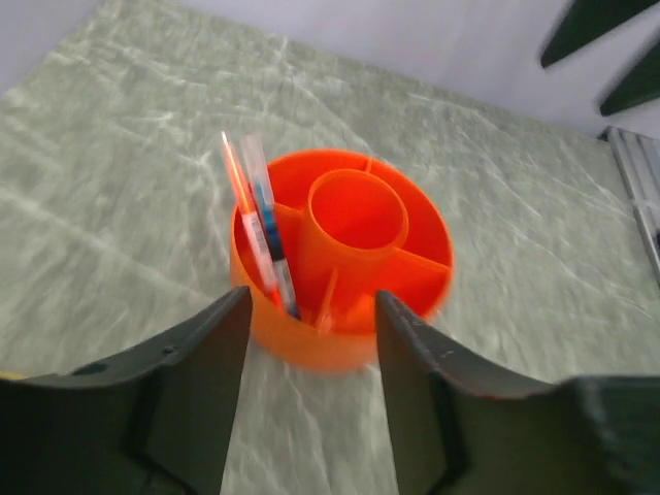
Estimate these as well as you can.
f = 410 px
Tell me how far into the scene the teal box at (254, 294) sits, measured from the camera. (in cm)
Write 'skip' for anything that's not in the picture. skip
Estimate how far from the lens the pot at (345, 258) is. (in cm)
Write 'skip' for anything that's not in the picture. around 23.3 centimeters
